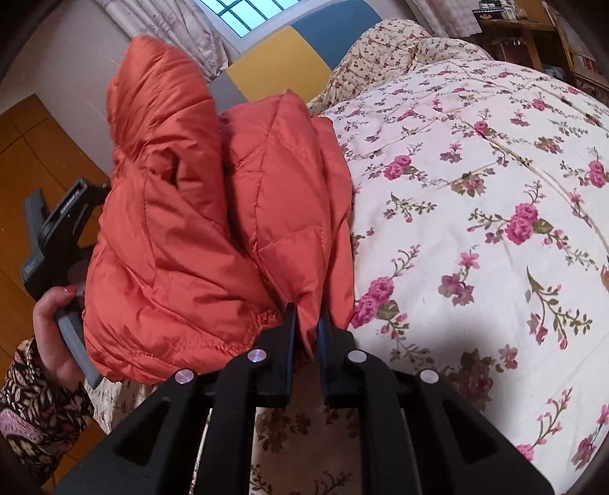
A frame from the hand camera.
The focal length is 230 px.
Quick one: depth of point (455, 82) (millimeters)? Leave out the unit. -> 212
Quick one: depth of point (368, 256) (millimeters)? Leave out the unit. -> 142
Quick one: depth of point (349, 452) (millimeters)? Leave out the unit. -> 74
